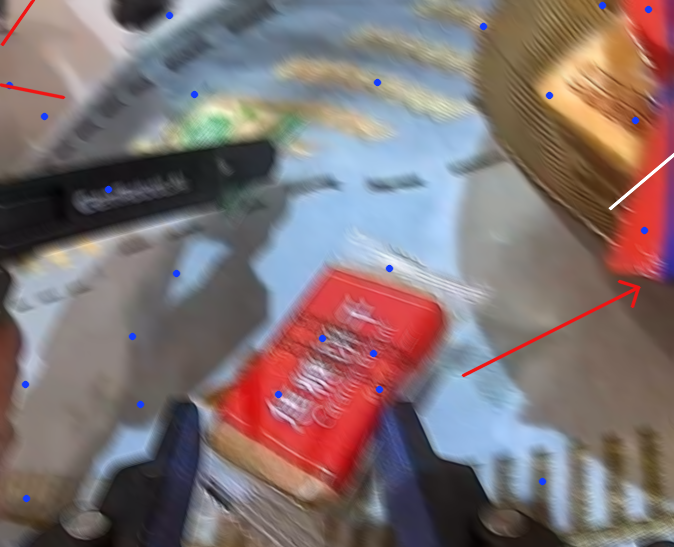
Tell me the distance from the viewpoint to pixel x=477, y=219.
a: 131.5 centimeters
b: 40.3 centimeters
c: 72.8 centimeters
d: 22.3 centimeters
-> d
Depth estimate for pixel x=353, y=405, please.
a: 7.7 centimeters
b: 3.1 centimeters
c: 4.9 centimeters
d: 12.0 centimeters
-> d
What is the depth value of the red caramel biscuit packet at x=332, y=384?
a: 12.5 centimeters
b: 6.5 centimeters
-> a
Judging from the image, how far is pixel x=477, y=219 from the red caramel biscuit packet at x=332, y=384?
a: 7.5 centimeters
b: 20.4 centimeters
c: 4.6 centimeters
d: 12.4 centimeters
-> d
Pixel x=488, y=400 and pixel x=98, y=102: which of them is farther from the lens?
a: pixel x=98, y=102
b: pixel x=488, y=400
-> a
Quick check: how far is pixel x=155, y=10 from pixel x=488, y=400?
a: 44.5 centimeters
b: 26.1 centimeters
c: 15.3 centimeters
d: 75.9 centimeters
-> b
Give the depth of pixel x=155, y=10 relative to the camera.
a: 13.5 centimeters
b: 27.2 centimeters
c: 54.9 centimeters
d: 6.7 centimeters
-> b
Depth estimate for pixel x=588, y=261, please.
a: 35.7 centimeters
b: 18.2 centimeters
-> b
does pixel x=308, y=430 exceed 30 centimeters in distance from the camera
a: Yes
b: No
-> b
